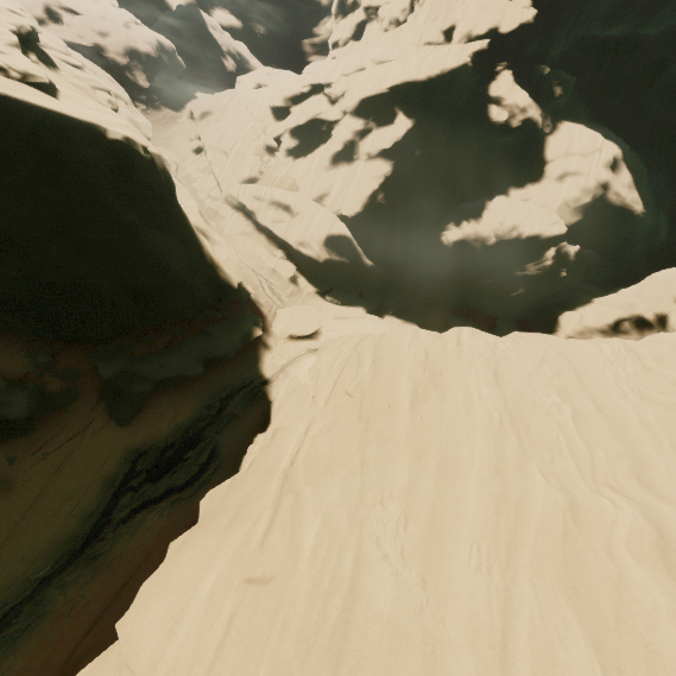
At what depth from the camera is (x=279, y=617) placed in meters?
8.11

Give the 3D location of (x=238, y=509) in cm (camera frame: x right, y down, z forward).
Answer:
(-276, 471, 1071)

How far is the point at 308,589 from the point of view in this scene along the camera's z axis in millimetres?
8095

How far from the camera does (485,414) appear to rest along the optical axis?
11.4m

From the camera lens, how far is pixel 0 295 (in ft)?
45.4

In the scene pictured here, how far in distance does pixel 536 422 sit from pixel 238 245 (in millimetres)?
27791

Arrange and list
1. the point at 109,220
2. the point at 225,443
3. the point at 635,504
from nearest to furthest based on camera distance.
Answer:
the point at 635,504, the point at 109,220, the point at 225,443

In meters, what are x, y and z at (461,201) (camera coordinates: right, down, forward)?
(10.77, -11.95, 32.61)

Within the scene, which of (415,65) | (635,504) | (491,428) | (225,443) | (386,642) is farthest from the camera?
(415,65)

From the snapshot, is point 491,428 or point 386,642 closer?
point 386,642

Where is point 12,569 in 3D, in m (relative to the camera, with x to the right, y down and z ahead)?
(-11.55, 8.19, 13.90)

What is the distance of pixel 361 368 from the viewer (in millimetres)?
17306

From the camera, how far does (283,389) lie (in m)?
21.8

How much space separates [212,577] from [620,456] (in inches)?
425

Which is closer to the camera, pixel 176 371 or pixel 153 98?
pixel 176 371

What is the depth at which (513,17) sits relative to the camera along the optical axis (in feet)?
94.5

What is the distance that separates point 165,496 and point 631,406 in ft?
58.8

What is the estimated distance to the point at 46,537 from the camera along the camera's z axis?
14.7m

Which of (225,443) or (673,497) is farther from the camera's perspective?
(225,443)

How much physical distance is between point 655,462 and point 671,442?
1.08m

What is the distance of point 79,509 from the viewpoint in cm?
1552

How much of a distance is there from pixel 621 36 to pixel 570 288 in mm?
24328

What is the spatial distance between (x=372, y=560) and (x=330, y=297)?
25.0m
